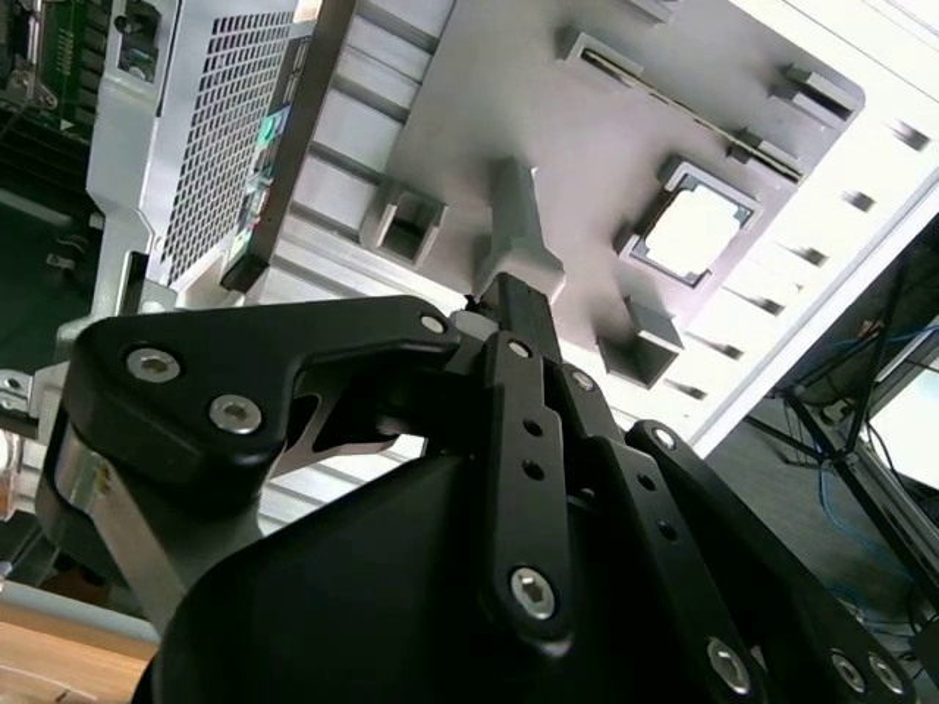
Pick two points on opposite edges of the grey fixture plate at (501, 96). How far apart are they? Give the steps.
Physical size ~ 21.5 cm
Edge pixels: (429, 72), (766, 224)
Size in the image = sqrt((766 - 429)**2 + (224 - 72)**2) = 370 px
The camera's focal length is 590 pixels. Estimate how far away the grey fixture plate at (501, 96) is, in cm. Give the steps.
Distance from the camera = focal length * physical size / size in the image = 590 * 21.5 / 370 = 34.3 cm
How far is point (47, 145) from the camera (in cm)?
31.9
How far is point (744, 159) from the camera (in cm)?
30.6
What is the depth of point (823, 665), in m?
0.076
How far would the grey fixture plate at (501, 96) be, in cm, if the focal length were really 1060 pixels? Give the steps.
Distance from the camera = focal length * physical size / size in the image = 1060 * 21.5 / 370 = 61.6 cm
